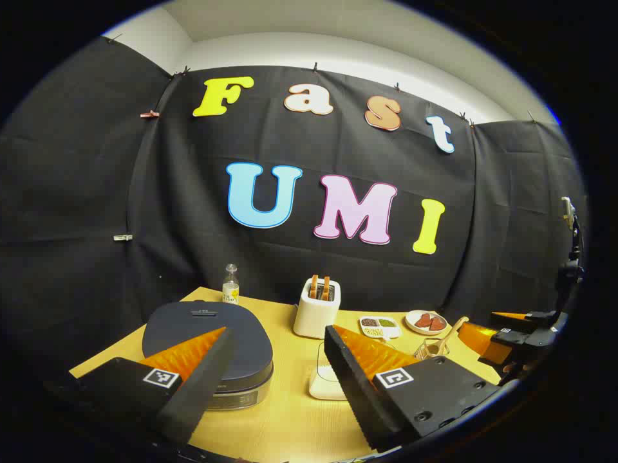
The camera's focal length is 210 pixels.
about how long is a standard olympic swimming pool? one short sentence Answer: an olympic swimming pool is 50 meters long.
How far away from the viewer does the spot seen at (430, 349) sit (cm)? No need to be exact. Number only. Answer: 42
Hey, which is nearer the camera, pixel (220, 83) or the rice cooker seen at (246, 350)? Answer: rice cooker seen at (246, 350)
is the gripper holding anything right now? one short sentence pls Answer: no, the gripper looks open and doesn't seem to be holding anything.
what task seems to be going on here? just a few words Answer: handling food and kitchen items on a table
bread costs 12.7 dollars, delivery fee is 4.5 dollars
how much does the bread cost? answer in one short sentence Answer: the bread costs 12.7 dollars.
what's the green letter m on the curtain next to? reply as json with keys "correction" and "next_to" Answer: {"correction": "the letter m is pink/purple, not green", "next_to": "the letters u and i"}
